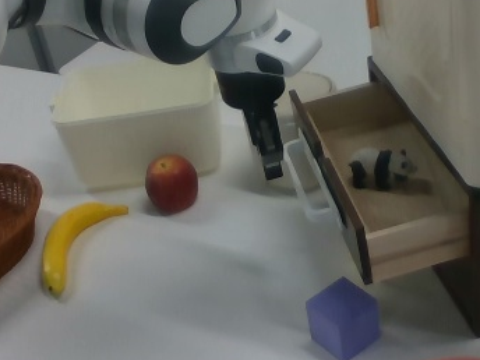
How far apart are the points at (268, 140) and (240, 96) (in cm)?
5.9
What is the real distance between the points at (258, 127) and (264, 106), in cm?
2.5
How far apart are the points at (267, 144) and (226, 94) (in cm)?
7.1
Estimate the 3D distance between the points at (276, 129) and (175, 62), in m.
0.205
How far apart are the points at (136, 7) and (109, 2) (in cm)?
3.7
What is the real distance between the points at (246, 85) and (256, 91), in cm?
1.3
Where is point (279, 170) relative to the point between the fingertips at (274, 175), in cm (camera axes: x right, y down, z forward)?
0.8, -0.5, -1.9
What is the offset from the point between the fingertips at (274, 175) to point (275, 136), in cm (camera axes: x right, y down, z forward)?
0.4, -4.6, -5.6
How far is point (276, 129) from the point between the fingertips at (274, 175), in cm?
8.3
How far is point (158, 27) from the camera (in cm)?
77.2
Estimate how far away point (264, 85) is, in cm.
92.2
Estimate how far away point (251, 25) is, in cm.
86.7
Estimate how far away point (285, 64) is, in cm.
86.3
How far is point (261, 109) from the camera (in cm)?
93.7
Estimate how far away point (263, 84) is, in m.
0.920
